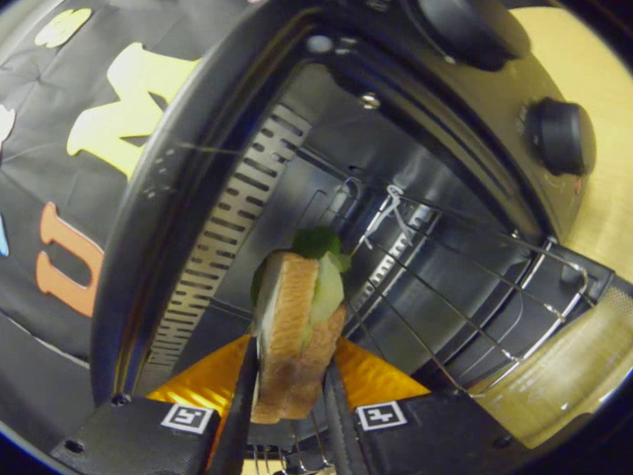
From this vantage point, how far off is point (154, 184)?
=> ~5.7 cm
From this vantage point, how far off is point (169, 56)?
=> ~38.6 cm
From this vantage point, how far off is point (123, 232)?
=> ~5.8 cm
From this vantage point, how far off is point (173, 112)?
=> ~5.1 cm
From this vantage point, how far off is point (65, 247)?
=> ~45.3 cm
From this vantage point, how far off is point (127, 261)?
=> ~6.1 cm
